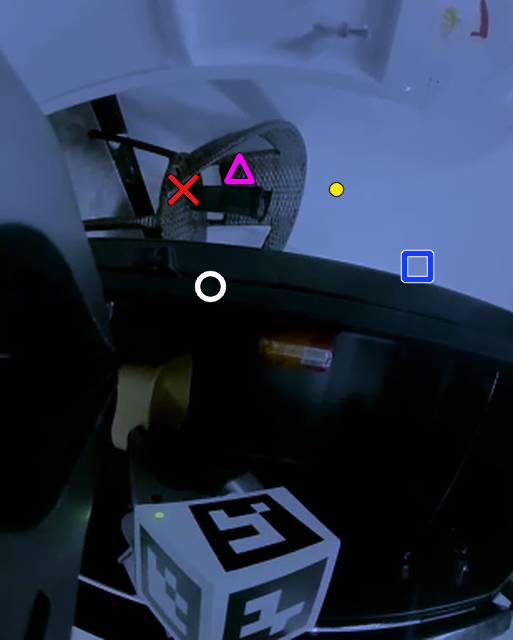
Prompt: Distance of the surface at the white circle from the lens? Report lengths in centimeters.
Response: 14.6

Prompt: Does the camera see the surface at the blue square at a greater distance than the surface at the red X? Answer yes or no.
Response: Yes.

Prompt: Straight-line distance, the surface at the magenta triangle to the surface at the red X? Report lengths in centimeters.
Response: 23.3

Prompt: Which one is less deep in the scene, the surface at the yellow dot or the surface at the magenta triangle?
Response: surface at the magenta triangle

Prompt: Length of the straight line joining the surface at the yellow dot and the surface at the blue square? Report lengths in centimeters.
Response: 52.4

